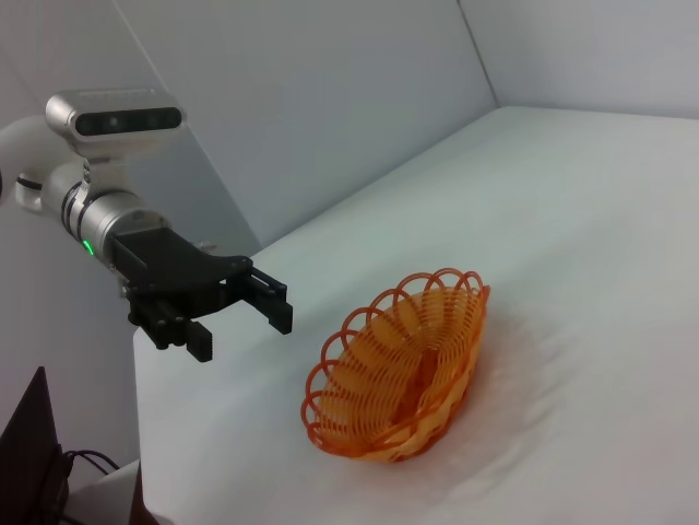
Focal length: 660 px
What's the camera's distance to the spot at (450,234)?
It's about 72.3 centimetres away.
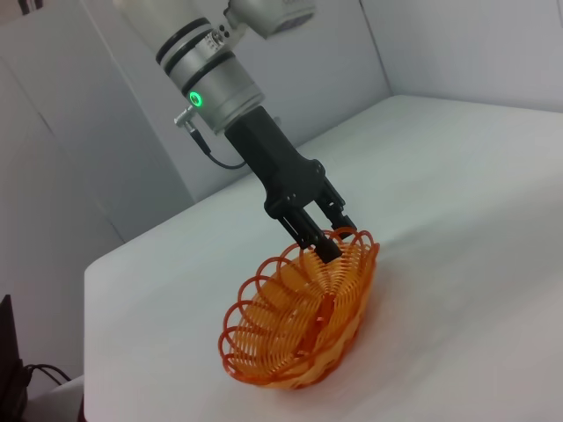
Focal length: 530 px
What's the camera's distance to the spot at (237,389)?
It's about 48.1 centimetres away.
